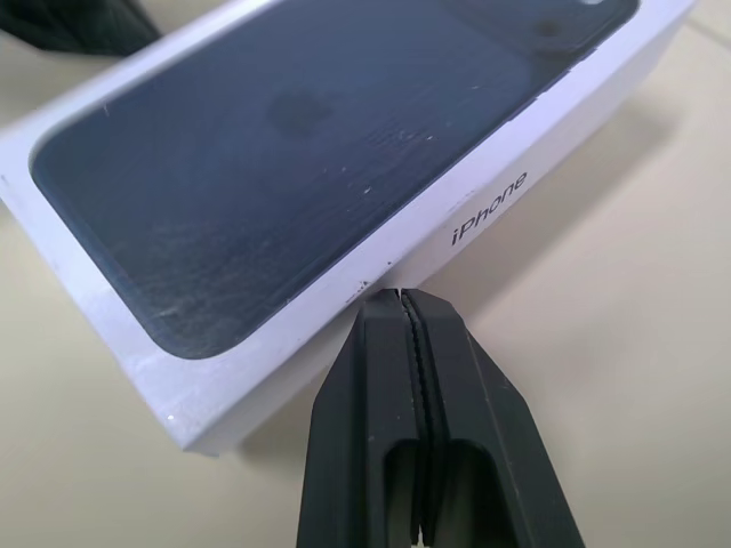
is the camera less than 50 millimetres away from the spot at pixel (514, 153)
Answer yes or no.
no
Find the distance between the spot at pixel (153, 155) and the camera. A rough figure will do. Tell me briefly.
The depth is 109 millimetres.
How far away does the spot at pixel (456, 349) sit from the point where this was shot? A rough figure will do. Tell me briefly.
Somewhere near 70 millimetres.
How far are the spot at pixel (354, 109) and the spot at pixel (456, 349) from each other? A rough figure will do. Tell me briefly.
roughly 67 millimetres
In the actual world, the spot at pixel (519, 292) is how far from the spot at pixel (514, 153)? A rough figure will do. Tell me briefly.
Around 52 millimetres, point to point.
